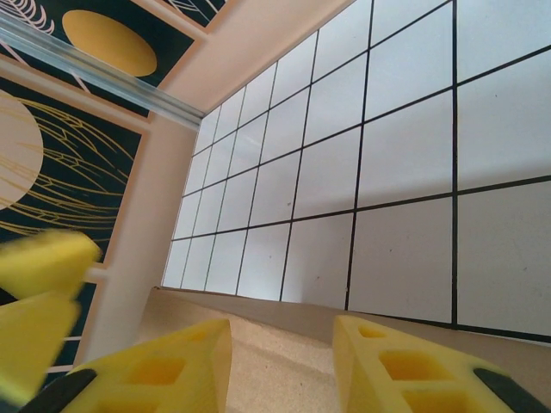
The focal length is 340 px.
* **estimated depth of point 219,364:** 3.1 inches
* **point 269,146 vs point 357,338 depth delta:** 17.5 inches
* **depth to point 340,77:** 16.8 inches
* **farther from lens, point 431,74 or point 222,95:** Point 222,95
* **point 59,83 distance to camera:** 27.8 inches
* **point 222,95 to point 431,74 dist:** 21.0 inches
